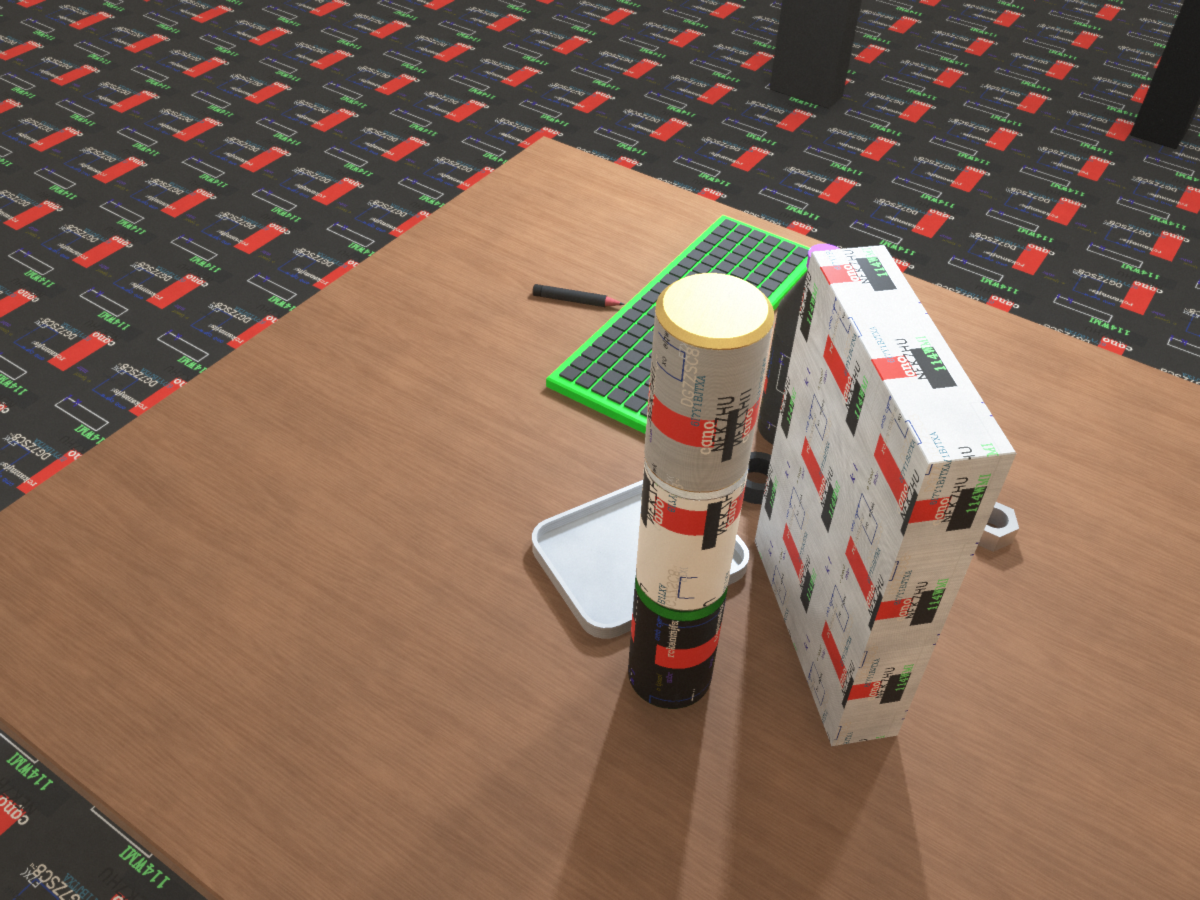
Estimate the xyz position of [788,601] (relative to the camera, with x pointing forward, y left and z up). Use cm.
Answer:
(89.0, -15.3, -12.3)

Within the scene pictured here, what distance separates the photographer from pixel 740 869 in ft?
2.491

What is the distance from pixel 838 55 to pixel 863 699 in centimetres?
251.3

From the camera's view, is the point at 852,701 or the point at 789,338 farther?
the point at 789,338

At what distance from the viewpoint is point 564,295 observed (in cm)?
119.2

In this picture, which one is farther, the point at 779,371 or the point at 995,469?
the point at 779,371

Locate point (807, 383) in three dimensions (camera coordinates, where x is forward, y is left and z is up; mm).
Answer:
(787, -148, 48)

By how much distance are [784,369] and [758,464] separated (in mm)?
93

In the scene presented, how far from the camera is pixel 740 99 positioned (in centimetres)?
306.8

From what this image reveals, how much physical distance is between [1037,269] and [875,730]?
1.993m

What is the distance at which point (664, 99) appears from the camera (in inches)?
120.35

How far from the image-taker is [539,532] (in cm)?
95.5

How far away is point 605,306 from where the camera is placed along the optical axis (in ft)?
3.911

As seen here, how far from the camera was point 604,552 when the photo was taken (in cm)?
95.0

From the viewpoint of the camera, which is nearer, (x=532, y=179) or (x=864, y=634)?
(x=864, y=634)

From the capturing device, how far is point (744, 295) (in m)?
0.615

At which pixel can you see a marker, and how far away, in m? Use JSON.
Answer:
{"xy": [574, 296], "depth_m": 1.190}

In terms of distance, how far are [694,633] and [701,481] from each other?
0.157 meters
